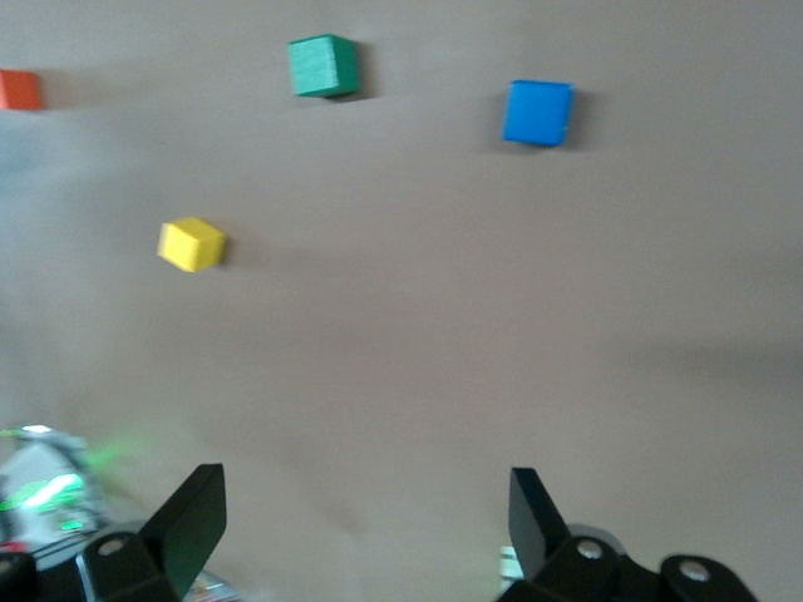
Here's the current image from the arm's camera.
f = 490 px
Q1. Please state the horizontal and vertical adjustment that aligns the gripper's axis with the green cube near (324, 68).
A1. 64 mm left, 251 mm up

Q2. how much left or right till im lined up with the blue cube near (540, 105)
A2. 129 mm right

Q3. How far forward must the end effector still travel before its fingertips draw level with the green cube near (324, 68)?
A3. Approximately 338 mm

